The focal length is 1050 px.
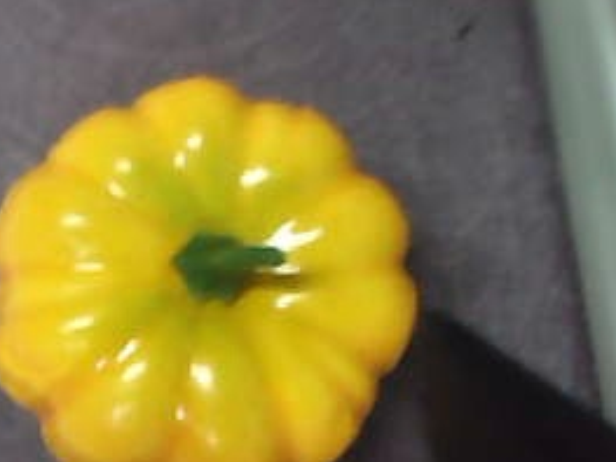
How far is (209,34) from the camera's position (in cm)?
24.5

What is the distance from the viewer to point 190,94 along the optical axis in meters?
0.198

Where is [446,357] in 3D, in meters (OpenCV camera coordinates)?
(0.014, 0.013, 0.114)

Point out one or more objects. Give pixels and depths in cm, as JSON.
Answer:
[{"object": "pumpkin", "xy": [202, 289], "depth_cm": 18.4}]

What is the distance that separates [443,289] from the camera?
0.820 feet

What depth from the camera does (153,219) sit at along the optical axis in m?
0.188

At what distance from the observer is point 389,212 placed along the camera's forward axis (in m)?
0.200

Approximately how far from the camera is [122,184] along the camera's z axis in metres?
0.189

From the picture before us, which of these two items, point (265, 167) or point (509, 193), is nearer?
point (265, 167)

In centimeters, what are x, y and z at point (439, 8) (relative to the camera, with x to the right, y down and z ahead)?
(3.2, -5.4, 25.8)

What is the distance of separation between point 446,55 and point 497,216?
4.0 cm

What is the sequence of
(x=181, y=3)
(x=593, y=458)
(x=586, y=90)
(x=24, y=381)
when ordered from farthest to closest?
(x=181, y=3)
(x=586, y=90)
(x=24, y=381)
(x=593, y=458)

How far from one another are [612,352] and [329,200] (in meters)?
0.062

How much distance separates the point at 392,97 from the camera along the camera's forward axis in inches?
9.96

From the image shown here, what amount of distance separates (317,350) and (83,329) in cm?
4.1

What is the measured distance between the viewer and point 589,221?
0.217m

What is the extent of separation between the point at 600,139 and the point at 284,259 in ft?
0.219

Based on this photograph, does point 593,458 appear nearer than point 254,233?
Yes
